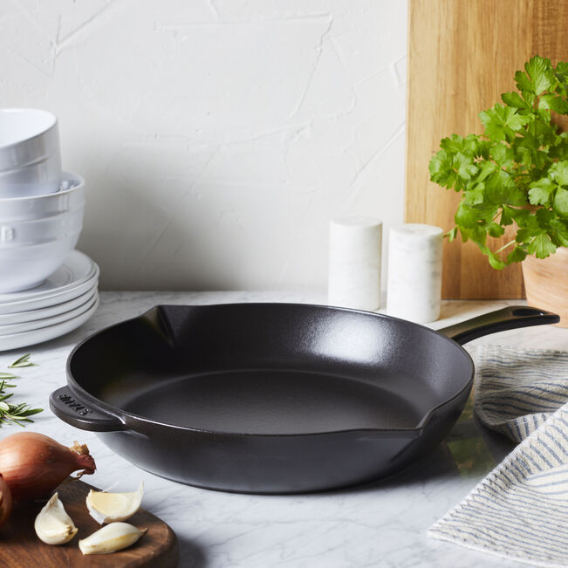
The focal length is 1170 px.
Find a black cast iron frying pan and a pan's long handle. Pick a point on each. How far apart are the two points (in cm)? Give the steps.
Black cast iron frying pan: at (273, 391), depth ~ 90.6 cm
Pan's long handle: at (498, 322), depth ~ 89.6 cm
Offset across the image ~ 18.0 cm
Depth offset = 90.6 - 89.6 = 1.0 cm
Total distance = sqrt(offset across the image**2 + depth offset**2) = sqrt(18.0**2 + 1.0**2) = 18.0 cm
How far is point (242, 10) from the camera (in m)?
1.11
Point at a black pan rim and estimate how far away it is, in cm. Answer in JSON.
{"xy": [376, 431], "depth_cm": 72.3}
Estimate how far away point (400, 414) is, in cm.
87.1
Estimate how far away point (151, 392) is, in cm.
91.4
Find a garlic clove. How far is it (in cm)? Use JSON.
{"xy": [111, 538], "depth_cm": 69.0}
